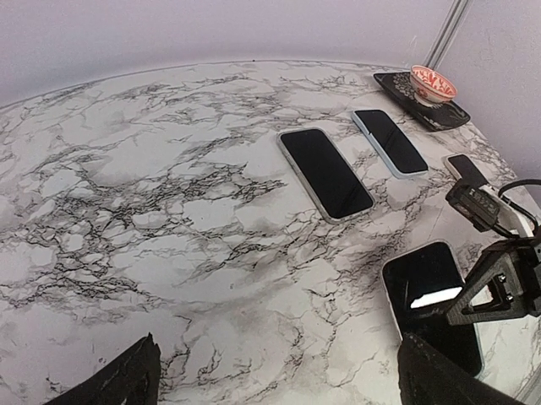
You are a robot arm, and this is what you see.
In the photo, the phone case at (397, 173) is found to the right of the gripper.
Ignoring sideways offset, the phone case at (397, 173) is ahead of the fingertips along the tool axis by three hundred eleven millimetres.
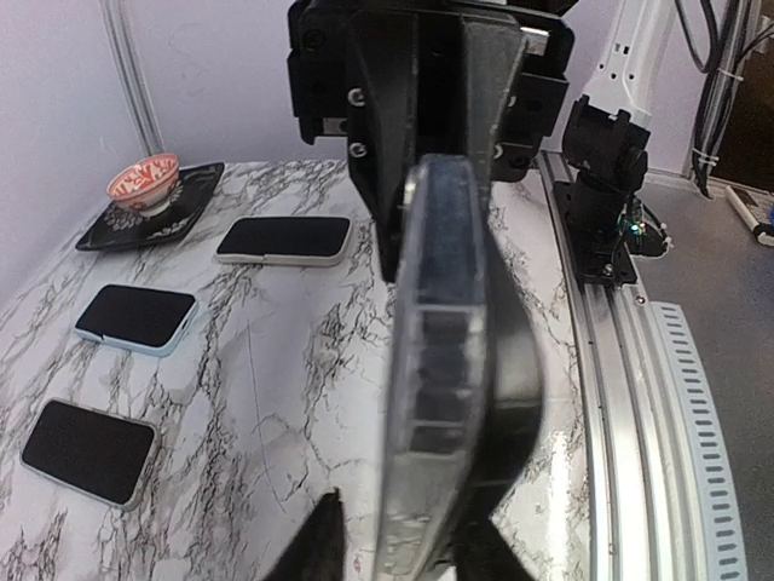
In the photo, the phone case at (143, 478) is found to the left of the gripper.
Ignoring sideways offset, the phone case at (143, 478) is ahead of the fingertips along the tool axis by one hundred five millimetres.
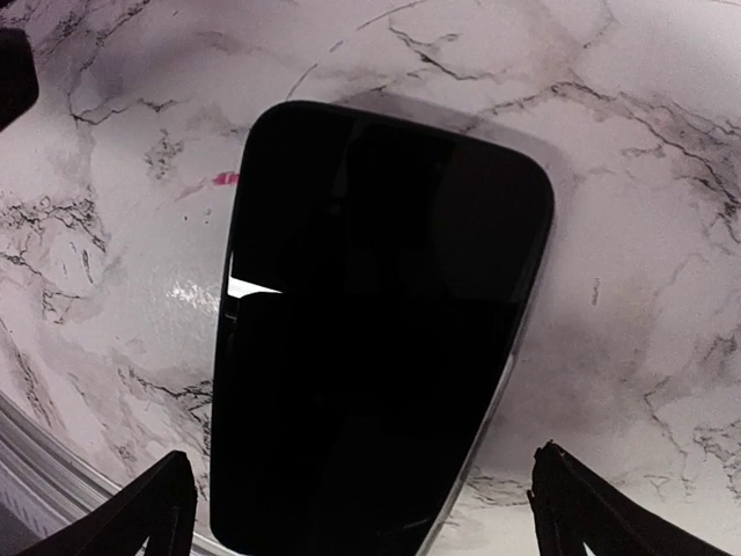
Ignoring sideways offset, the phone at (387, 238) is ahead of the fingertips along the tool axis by twenty-one millimetres.
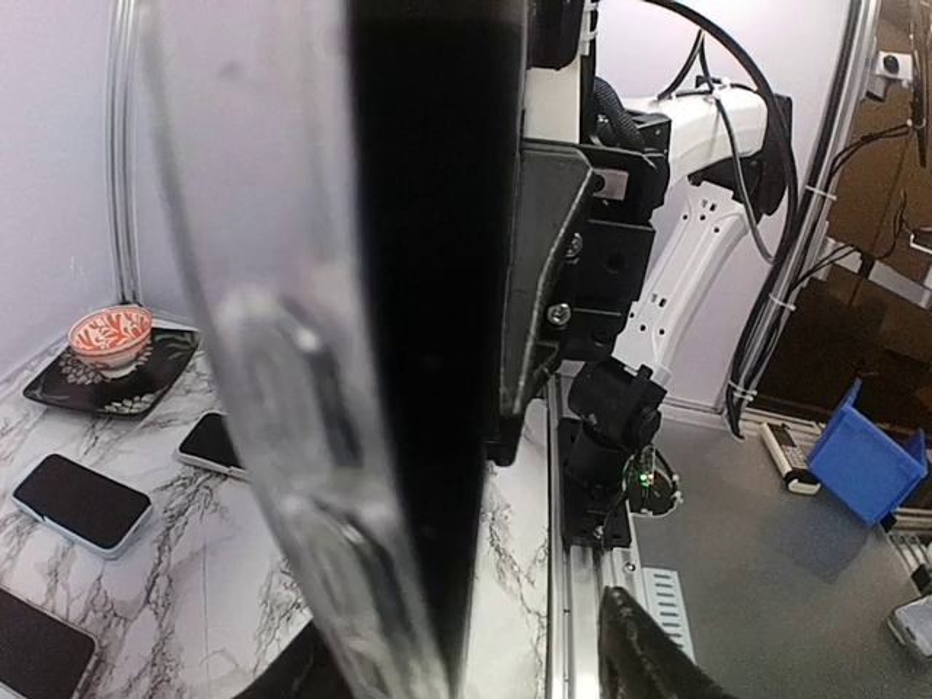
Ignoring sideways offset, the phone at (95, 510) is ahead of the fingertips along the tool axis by one hundred eighty-two millimetres.
